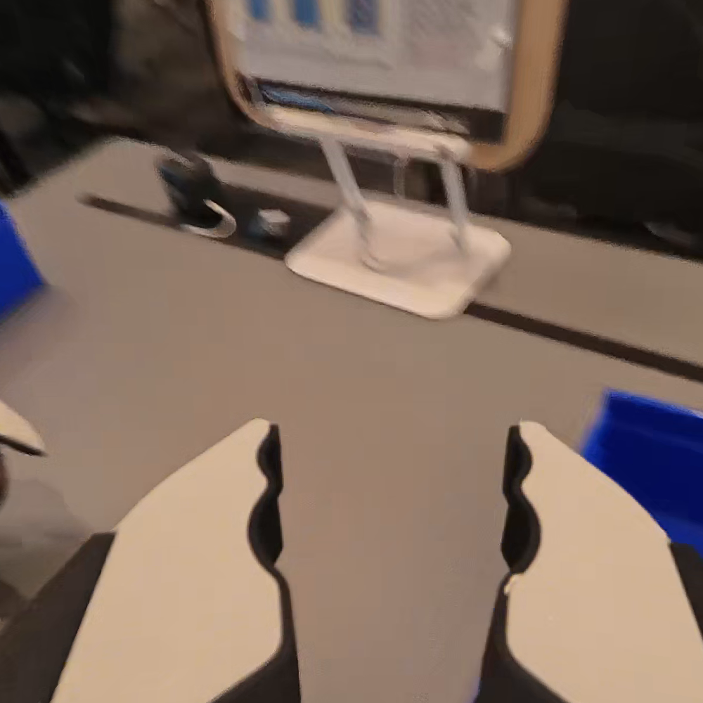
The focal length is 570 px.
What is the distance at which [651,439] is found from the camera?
369mm

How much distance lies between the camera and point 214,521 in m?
0.091

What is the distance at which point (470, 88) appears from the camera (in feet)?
1.661

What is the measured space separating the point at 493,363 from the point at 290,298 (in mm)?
251

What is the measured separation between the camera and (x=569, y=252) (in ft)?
2.188

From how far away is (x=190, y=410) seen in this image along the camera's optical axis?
0.565 m

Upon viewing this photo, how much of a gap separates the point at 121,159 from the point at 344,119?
557mm

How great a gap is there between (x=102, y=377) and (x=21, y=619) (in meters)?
0.590

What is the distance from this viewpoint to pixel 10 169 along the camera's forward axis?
152.5 centimetres

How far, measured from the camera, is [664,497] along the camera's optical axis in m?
0.388

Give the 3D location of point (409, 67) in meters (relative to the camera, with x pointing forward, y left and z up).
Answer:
(0.527, -0.052, 0.223)

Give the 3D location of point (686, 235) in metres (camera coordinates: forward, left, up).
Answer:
(1.337, -0.781, 0.250)

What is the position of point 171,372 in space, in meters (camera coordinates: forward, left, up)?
(0.613, 0.184, -0.032)

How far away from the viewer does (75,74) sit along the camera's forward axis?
272.0 cm

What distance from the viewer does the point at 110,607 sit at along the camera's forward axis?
75 mm

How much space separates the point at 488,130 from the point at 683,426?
295 mm
